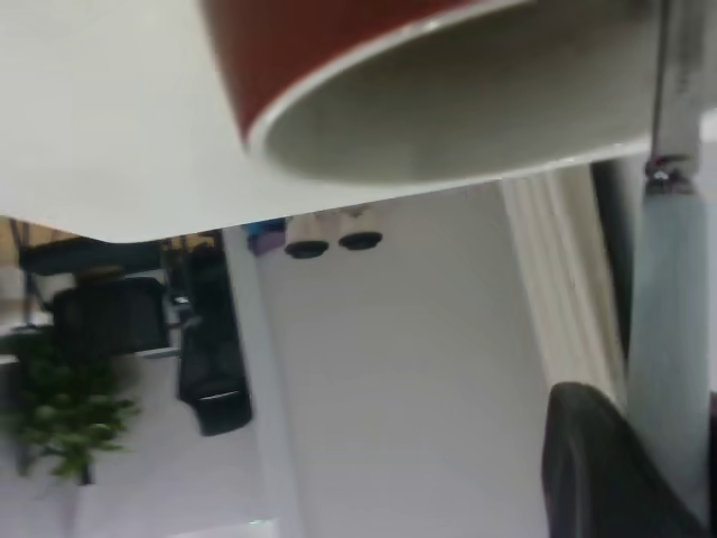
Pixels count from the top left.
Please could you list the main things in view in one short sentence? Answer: In view are a red and white cup-like object, a white surface, a pale blue-grey gripper finger, a dark chair, a green plant and a pair of light shoes with dark soles.
Taking depth into account, what's the distance between the spot at <334, 279> and the plant @ <62, 416> in meters? No need to be exact. Answer: 4.4
What's nearer the camera in this picture, the spot at <380, 281> or the plant @ <62, 416>? Answer: spot at <380, 281>
Compare the spot at <334, 279> with the spot at <74, 484>: which one is closer to the camera? Answer: spot at <334, 279>
Can you see whether the spot at <110, 448> or the spot at <385, 313> is farther from the camera? Answer: spot at <110, 448>
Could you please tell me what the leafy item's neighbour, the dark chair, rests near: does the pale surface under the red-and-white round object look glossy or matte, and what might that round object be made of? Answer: The surface looks fairly smooth and matte, and the round object may be ceramic or plastic, though the blur makes it hard to be sure.
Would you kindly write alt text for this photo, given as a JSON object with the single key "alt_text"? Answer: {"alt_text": "A blurry, tilted wrist-camera view of a red and white round object on a white surface, with a room in the background."}
